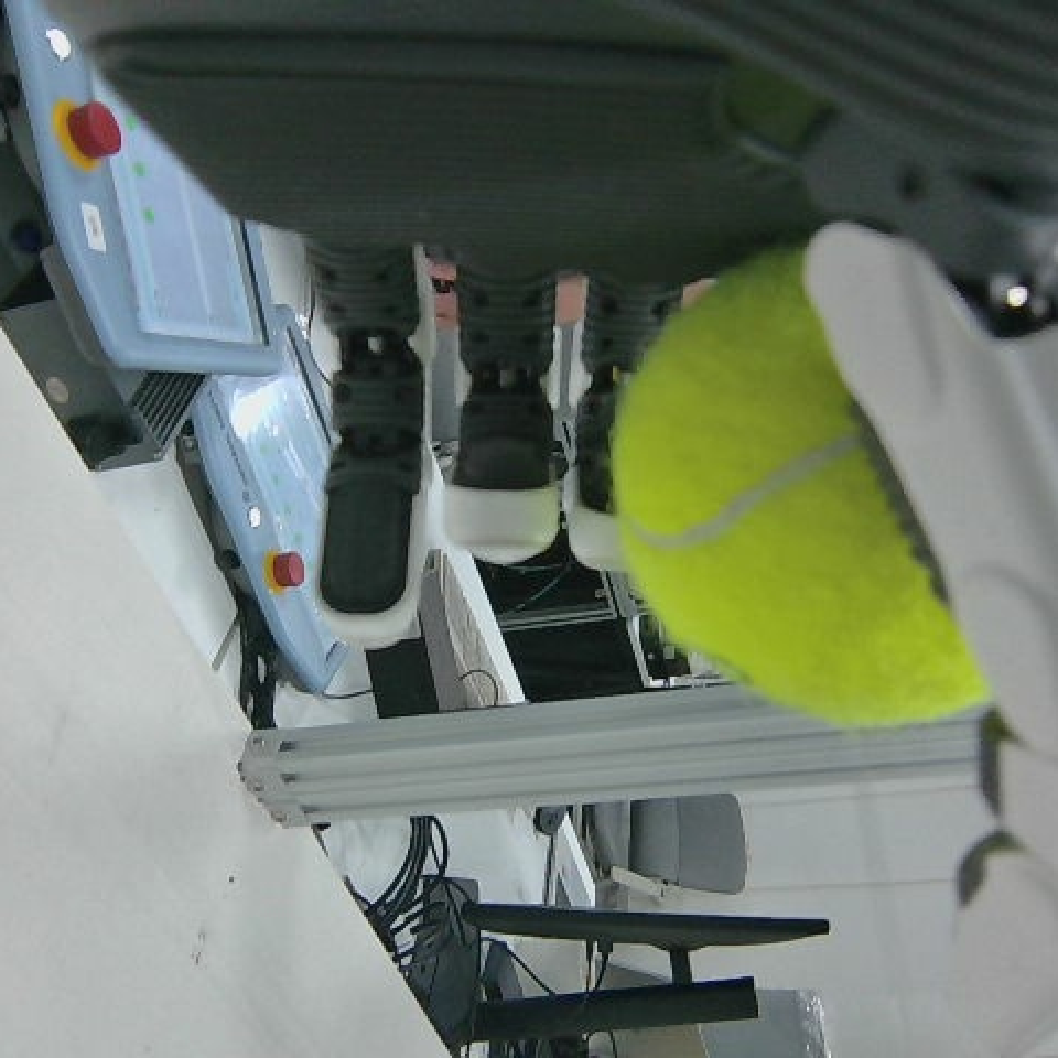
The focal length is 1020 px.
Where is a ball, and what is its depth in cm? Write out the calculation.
Position in the image: (768, 549)
Edge pixels: (674, 317), (847, 723)
Apparent span = √((847 − 674)² + (723 − 317)²) = 441 px
Actual span ≈ 4.8 cm
Distance from the camera = focal length × actual span / apparent span = 1020 × 4.8 / 441 = 11.1 cm
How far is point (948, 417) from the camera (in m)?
0.077
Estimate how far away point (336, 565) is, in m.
0.163
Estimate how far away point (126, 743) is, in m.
0.542
